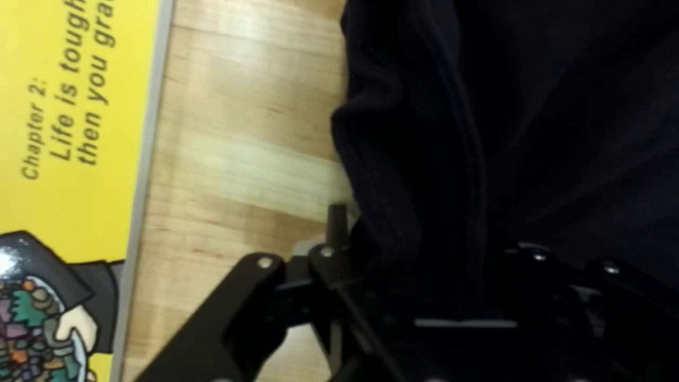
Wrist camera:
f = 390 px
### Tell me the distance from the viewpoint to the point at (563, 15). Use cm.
Looks like 15.4 centimetres.

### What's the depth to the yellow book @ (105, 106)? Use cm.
The yellow book @ (105, 106) sits about 14.2 centimetres away.

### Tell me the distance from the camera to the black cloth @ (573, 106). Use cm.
Its depth is about 16.4 centimetres.

